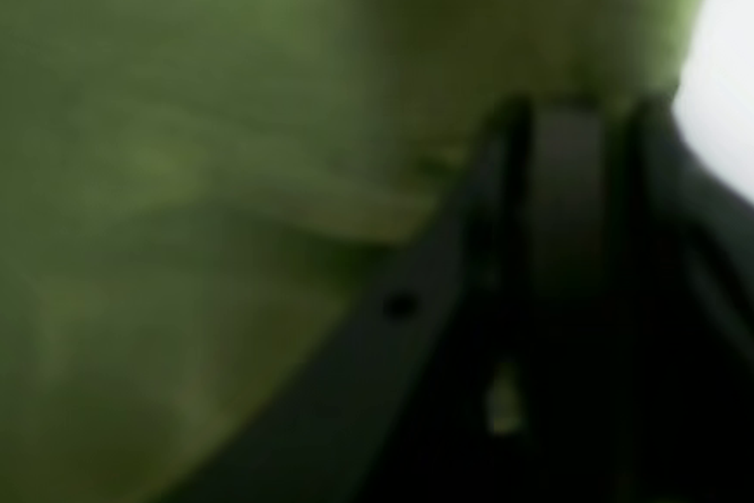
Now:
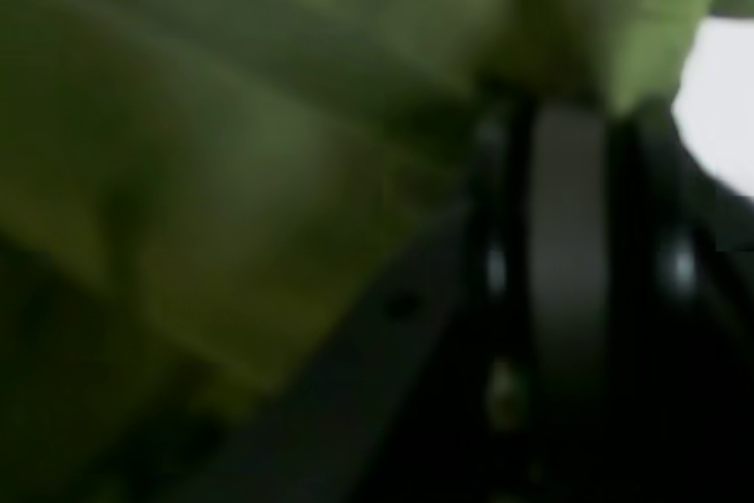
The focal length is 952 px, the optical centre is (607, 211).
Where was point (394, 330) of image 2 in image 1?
on the gripper
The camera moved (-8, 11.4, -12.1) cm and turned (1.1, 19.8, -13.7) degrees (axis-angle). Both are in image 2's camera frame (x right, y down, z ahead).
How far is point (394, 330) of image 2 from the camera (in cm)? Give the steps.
Match in image 1: it moves with the camera, so can't triangulate
Estimated depth: about 8.0 cm
